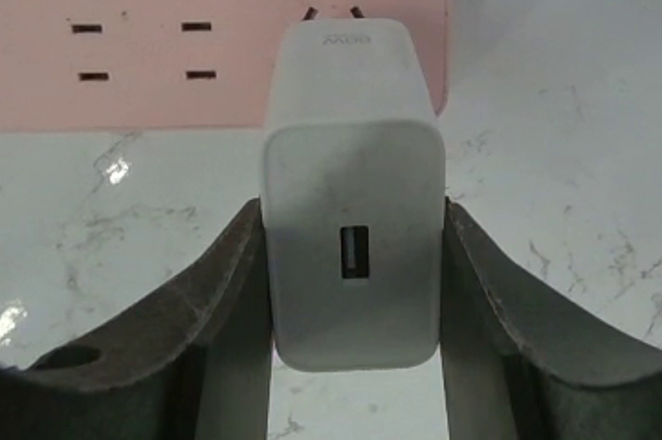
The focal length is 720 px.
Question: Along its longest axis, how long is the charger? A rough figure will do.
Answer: 3 inches.

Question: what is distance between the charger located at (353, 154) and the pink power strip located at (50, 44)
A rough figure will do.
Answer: 4 inches.

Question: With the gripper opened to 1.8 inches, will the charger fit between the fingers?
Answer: Yes.

